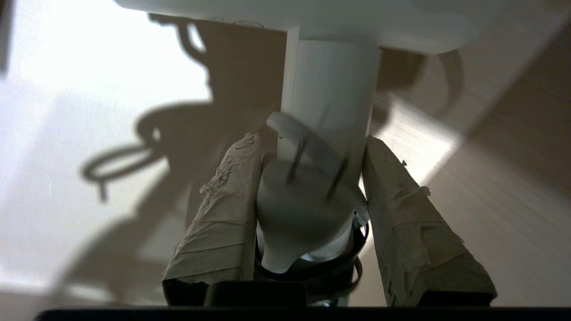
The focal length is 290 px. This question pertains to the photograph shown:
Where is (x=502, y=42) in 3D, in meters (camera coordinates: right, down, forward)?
(0.114, -0.061, 0.149)

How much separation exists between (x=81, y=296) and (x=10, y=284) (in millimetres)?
39

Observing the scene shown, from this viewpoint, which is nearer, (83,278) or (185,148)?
(185,148)

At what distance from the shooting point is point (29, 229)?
6.18 inches

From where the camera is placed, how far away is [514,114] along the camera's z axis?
15.6cm

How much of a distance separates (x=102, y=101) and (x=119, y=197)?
5.6cm

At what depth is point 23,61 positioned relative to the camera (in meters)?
0.12

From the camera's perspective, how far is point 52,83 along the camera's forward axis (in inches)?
4.76

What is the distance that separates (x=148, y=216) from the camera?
0.553 feet

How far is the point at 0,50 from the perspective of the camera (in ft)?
0.37

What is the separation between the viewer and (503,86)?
162 mm

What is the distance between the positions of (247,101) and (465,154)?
0.445ft

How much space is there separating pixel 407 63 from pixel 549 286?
120mm

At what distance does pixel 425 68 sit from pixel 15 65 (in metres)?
0.19

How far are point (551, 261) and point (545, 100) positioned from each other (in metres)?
0.08

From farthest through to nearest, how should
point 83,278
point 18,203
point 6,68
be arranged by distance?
point 83,278, point 18,203, point 6,68

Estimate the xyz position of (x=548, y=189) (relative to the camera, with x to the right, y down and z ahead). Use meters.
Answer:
(0.124, 0.015, 0.134)

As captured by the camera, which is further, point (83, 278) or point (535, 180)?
point (83, 278)

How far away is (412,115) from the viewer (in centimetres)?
16.4

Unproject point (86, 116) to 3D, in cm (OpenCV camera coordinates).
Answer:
(-9.2, -2.0, 13.1)

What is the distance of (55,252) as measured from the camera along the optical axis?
0.17m

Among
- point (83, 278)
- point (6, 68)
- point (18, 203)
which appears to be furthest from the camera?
point (83, 278)

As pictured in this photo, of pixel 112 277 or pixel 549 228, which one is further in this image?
pixel 112 277
